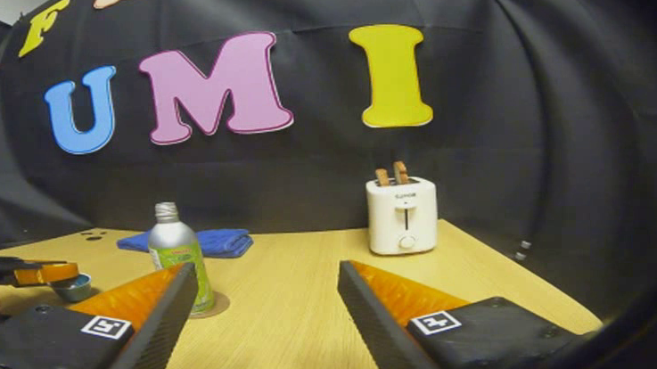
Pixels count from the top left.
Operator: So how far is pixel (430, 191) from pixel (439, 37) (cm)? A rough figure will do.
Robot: About 48 centimeters
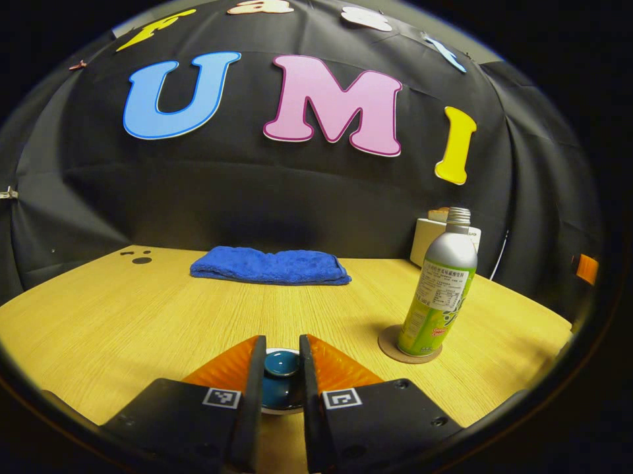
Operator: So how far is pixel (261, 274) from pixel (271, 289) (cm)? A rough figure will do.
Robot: About 4 centimeters
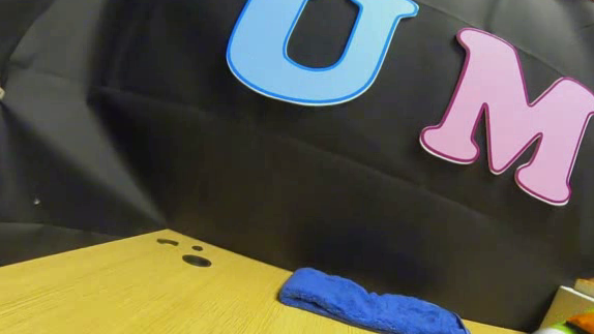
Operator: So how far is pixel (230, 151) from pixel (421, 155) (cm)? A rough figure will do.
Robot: About 37 centimeters
